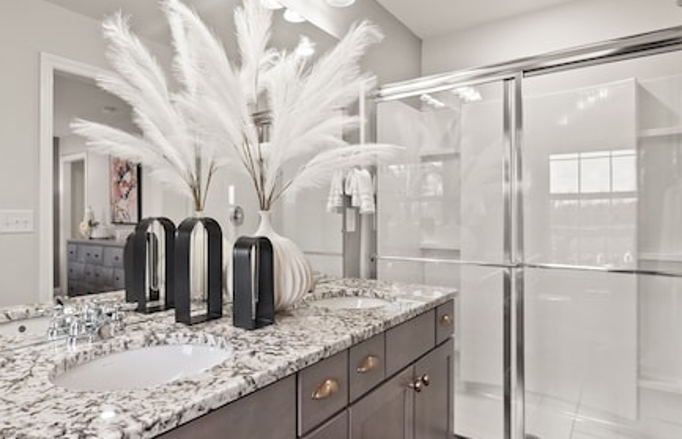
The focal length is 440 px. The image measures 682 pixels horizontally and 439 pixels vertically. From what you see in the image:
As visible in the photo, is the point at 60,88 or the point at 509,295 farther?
the point at 509,295

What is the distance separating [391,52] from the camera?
9.41ft

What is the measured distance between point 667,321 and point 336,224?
1.66 metres

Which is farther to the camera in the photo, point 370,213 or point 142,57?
point 370,213

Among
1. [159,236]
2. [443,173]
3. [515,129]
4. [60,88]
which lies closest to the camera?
[60,88]

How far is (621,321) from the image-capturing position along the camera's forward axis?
2.49 m

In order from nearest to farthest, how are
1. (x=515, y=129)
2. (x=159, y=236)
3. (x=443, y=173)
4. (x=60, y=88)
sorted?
(x=60, y=88), (x=159, y=236), (x=515, y=129), (x=443, y=173)

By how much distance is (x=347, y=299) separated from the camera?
74.5 inches

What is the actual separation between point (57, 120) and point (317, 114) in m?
0.72

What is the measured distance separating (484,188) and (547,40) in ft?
3.64

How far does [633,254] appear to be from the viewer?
2290mm

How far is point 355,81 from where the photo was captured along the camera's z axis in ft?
4.77

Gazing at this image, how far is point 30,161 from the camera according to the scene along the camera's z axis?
102 cm

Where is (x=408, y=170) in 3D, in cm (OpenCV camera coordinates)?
(39, -29, 268)

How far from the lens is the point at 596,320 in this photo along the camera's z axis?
99.9 inches

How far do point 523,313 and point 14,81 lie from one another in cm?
230

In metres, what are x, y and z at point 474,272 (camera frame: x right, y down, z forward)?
(0.75, 0.30, 2.63)

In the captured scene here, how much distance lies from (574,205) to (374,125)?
1121 millimetres

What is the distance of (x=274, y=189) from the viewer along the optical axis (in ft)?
4.86

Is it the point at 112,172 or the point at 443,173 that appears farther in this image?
the point at 443,173

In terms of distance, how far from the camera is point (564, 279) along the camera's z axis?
2560 millimetres

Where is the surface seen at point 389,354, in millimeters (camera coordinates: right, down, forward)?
(144, 420, 1406)

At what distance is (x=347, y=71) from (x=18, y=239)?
40.4 inches
